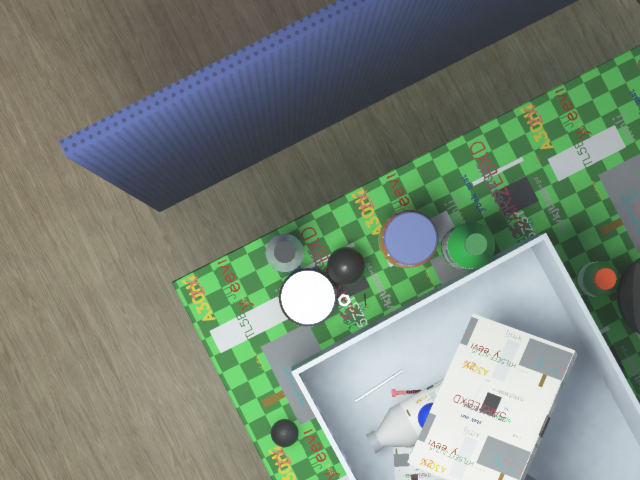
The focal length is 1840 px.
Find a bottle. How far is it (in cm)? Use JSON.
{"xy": [597, 279], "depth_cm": 259.8}
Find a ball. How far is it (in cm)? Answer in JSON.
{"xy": [346, 266], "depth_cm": 264.4}
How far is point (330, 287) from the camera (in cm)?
266.5
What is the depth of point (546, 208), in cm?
270.8
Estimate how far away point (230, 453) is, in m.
3.605
